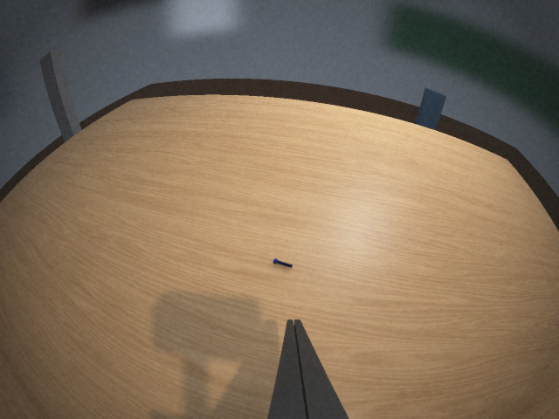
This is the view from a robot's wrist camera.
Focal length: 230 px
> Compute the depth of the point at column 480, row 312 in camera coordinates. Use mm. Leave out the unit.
142
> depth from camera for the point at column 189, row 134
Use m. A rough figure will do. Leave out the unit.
0.37
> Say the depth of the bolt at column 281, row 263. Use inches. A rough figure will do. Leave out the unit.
7
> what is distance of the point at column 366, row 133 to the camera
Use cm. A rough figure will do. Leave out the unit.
39
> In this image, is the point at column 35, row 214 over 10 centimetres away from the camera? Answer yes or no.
yes
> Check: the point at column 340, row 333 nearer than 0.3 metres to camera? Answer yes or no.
yes
